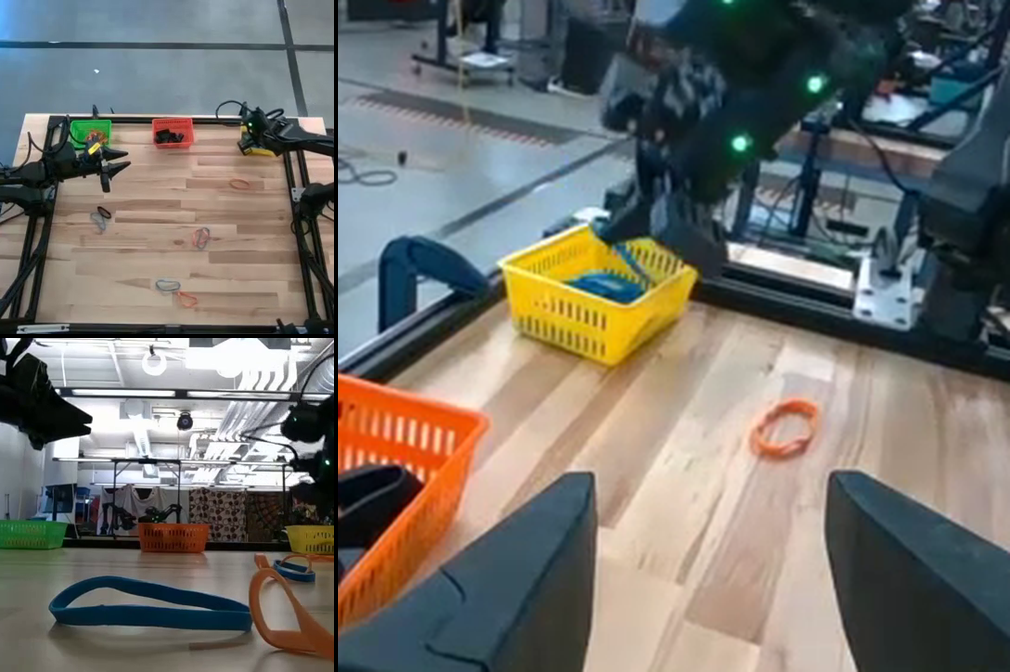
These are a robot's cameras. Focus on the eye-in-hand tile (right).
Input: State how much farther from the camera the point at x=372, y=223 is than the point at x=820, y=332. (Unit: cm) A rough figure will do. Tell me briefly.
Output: Around 248 centimetres, I think.
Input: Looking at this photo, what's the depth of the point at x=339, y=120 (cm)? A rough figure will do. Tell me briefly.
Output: Roughly 443 centimetres.
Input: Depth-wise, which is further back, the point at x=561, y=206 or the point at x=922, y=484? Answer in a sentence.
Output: That's the point at x=561, y=206.
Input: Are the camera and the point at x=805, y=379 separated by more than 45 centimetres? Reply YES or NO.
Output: YES.
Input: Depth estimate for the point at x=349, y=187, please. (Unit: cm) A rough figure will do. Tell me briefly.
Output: Close to 351 centimetres.
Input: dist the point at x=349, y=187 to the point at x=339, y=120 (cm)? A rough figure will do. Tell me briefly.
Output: ~116 centimetres
